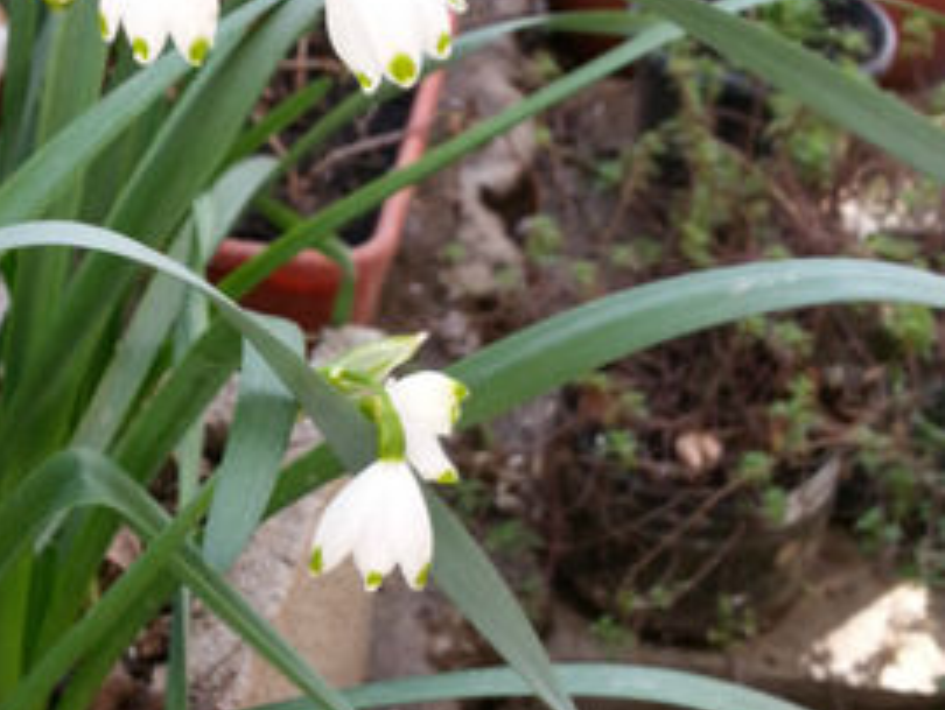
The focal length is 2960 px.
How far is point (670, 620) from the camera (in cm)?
98.8
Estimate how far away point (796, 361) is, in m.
0.981
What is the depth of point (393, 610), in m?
0.984
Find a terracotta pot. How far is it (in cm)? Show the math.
Pixel: (369, 260)
Opposite edges: (281, 316), (442, 71)
Span in pixels = sqrt((442 - 281)^2 + (316 - 71)^2) = 293 px
Actual span: about 10.0 cm
Depth = focal length * actual span / span in pixels = 2960 * 10.0 / 293 = 101.0 cm
